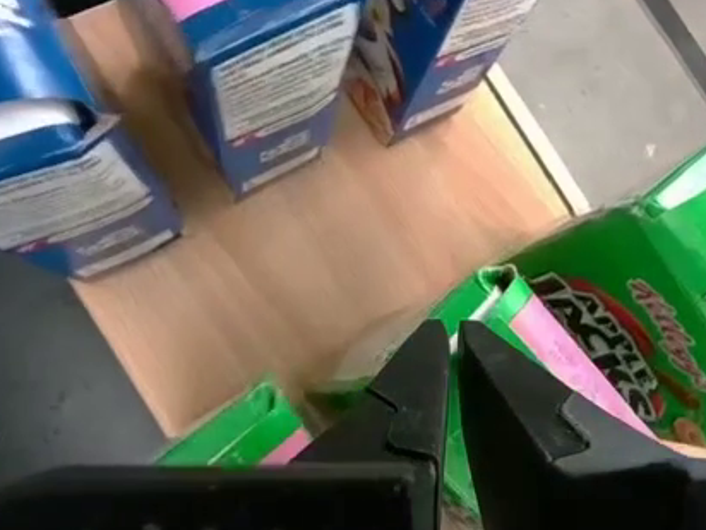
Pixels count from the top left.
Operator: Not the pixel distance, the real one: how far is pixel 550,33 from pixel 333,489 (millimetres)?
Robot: Approximately 1436 mm.
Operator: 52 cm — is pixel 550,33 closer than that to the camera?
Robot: no
